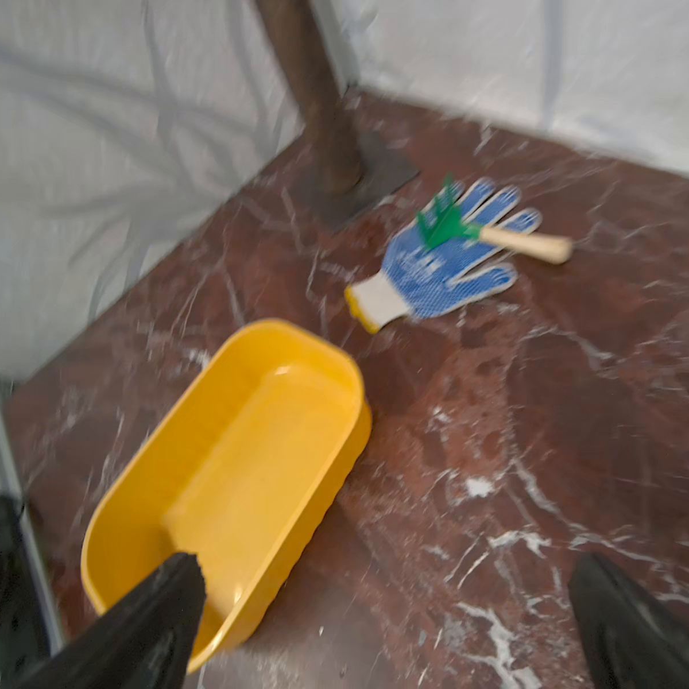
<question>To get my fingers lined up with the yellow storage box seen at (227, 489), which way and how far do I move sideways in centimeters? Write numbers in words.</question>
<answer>Left by sixteen centimetres</answer>
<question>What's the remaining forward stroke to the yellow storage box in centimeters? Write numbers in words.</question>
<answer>Twenty-two centimetres</answer>
